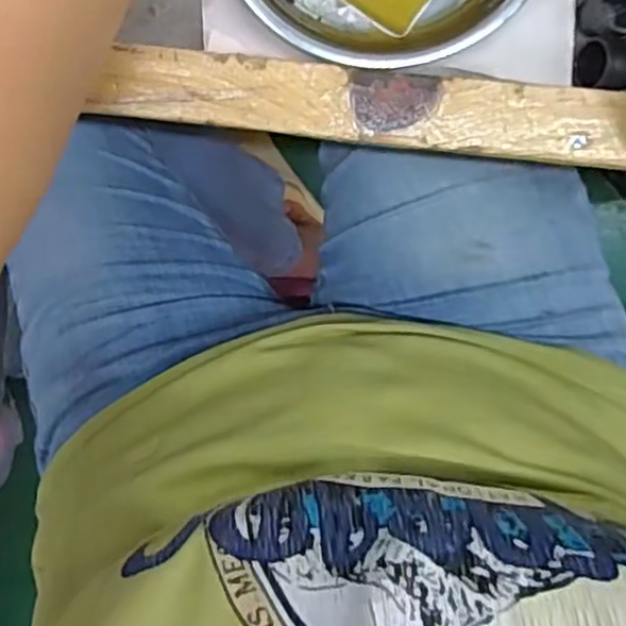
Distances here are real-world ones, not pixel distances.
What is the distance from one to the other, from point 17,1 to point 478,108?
178mm

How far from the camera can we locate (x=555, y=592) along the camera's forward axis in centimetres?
24.6

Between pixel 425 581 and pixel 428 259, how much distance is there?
21.6 centimetres

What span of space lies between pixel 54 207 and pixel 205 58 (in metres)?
0.223

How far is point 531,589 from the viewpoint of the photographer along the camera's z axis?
0.808 feet

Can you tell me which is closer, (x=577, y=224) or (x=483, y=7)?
(x=483, y=7)

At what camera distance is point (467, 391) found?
368 mm

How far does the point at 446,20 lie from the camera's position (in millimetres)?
288

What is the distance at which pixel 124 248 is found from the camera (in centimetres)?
44.7

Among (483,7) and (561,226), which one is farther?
(561,226)

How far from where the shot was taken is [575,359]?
421 mm

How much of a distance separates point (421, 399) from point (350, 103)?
0.476 ft

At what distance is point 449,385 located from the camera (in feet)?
1.205

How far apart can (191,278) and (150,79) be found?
20.4 centimetres

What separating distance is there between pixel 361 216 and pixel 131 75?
210mm

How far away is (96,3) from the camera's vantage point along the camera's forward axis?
0.203 meters

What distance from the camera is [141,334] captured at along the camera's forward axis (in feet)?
1.418

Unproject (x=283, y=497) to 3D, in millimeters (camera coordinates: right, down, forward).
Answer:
(-13, 63, 273)

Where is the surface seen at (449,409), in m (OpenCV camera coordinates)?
(0.058, 0.040, 0.356)

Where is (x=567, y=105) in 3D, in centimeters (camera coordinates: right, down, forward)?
(9.5, -8.1, 28.7)
